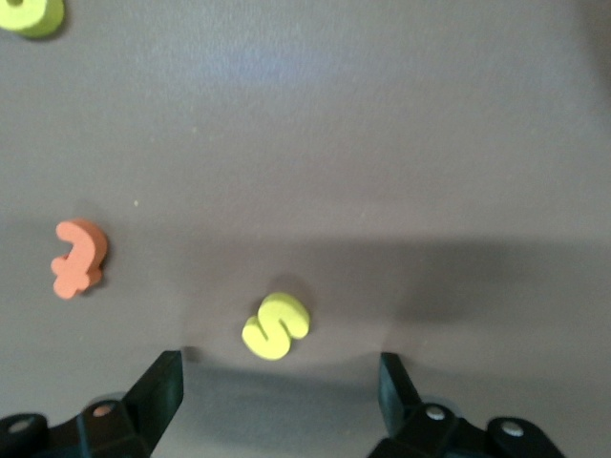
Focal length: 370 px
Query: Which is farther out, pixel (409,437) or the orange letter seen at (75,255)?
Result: the orange letter seen at (75,255)
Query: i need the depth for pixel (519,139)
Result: 12.7 centimetres
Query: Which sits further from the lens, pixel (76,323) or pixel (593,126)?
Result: pixel (76,323)
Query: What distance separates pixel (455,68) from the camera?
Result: 12.4 centimetres
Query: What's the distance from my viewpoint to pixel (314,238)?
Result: 14.0 centimetres
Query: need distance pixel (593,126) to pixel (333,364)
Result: 12.7 centimetres
